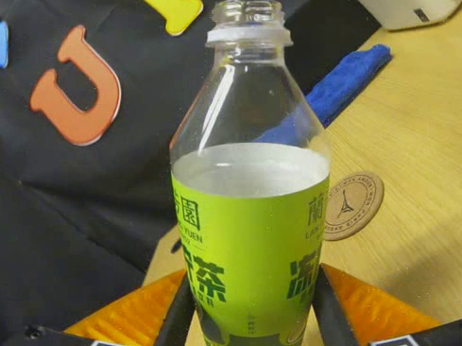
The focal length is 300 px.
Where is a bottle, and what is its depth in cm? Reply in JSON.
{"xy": [247, 145], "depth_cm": 9.1}
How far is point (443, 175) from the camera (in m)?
0.21
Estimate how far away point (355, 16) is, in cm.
56.4
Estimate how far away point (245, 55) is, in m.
0.10
